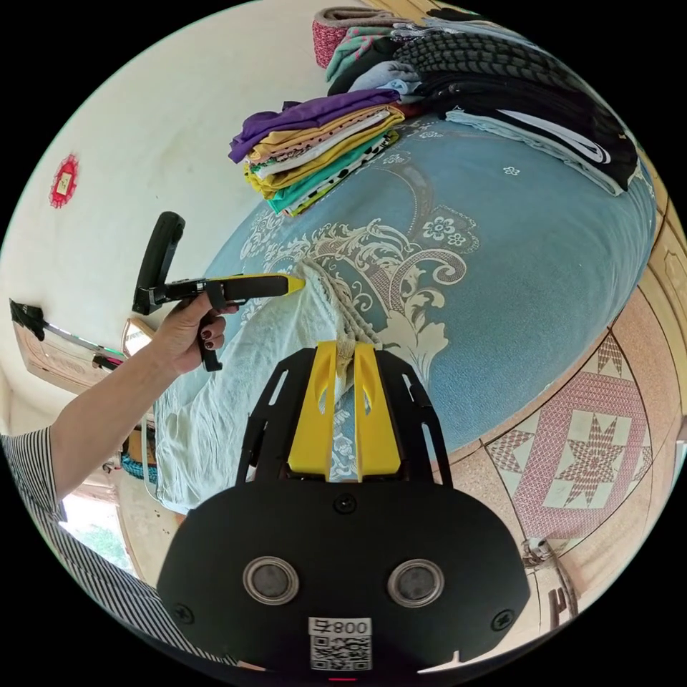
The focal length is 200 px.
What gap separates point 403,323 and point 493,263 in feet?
0.429

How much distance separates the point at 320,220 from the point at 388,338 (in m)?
0.343

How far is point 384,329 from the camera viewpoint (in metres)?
0.239

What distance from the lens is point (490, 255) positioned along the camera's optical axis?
183 mm

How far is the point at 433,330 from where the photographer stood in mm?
204

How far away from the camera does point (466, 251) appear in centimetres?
20.2

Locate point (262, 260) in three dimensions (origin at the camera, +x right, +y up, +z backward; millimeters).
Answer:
(-233, 247, -506)

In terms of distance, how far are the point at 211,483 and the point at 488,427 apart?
22.01 inches

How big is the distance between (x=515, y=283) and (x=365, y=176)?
0.408 metres

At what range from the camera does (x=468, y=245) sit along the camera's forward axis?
202 millimetres

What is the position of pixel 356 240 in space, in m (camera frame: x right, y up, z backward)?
(0.018, 0.185, -0.316)

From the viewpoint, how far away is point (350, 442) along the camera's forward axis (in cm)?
22.4

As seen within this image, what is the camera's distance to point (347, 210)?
35.7 cm

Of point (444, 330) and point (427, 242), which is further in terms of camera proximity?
point (427, 242)

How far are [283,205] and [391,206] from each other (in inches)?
10.13

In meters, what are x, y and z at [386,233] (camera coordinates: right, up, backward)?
(0.065, 0.181, -0.282)

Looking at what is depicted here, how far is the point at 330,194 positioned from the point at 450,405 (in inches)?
20.63

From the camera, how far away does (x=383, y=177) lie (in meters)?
0.327

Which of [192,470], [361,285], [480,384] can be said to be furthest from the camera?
[192,470]

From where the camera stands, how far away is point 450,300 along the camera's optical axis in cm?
20.1

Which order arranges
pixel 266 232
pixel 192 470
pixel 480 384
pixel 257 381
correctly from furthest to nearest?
pixel 266 232, pixel 192 470, pixel 257 381, pixel 480 384

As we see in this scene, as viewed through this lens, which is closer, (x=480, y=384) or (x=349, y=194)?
(x=480, y=384)
